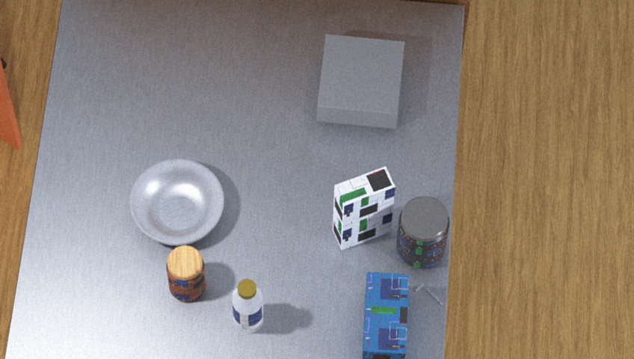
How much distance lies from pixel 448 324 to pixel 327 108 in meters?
0.917

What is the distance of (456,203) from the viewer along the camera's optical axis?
4329 mm

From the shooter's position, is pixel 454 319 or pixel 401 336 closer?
pixel 401 336

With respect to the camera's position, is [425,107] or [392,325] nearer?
[392,325]

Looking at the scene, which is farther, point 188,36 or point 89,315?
point 188,36

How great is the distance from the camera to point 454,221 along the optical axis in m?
4.310

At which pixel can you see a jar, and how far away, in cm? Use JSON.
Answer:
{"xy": [185, 274], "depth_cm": 323.7}

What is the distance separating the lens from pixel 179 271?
3.239m

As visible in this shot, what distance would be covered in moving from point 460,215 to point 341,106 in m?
0.949

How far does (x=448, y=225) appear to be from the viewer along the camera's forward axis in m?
3.283

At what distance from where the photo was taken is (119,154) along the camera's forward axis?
3443 millimetres

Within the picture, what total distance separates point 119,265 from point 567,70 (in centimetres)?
147.0

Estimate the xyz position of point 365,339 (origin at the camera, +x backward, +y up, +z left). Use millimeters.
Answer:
(-3222, -252, -76)

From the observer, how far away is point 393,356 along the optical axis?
10.582ft

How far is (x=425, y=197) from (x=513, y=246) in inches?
40.79

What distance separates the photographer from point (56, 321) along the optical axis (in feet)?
10.851

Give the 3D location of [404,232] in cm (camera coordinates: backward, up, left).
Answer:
(-327.5, -8.6, -14.0)

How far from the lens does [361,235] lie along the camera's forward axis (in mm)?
3350
